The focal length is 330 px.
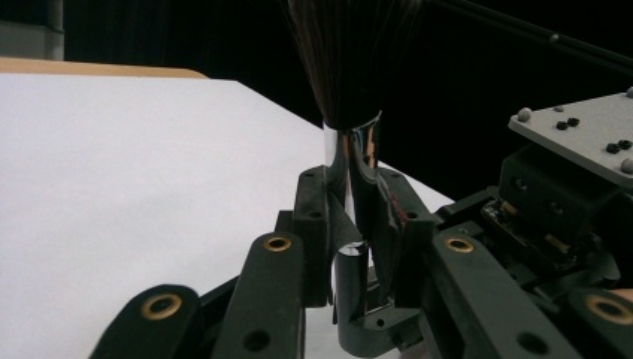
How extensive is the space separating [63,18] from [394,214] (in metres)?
1.811

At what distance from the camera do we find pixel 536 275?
0.477 feet

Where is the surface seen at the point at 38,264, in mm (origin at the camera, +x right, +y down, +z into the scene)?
(-144, 43, 166)

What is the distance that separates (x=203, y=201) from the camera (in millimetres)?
262

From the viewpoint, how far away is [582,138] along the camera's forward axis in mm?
134

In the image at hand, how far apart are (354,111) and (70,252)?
187mm

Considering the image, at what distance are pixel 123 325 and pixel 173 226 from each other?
18.6 centimetres

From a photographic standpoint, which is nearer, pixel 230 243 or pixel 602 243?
pixel 602 243

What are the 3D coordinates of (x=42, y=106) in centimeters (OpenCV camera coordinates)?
(-24.6, -6.5, 28.9)

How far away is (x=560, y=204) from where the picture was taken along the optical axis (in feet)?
0.444

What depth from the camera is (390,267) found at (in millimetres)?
81

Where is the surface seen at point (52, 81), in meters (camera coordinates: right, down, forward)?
(-0.276, -0.103, 0.336)

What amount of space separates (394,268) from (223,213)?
20.2cm

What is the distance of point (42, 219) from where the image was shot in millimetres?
190

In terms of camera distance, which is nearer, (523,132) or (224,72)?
(523,132)

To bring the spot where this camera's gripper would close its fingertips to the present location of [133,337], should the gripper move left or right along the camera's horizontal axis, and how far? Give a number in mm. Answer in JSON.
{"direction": "left", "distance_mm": 38}

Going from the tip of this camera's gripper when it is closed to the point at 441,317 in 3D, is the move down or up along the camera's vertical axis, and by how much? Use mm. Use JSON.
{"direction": "down", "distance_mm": 22}

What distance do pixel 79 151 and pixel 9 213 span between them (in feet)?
0.269

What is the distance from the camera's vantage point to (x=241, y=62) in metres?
1.425

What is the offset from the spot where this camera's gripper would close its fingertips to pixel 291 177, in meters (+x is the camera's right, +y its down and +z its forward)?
(-0.037, -0.010, 0.241)

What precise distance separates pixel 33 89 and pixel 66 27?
1.461 meters

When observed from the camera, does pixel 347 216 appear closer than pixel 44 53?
Yes

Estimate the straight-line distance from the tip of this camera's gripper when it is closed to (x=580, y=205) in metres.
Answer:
0.096

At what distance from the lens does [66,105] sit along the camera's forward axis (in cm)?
30.7

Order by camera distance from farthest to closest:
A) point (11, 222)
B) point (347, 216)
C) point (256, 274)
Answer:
point (11, 222)
point (347, 216)
point (256, 274)

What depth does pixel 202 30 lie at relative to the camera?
133.9cm

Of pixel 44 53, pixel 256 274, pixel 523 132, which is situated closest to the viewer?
pixel 256 274
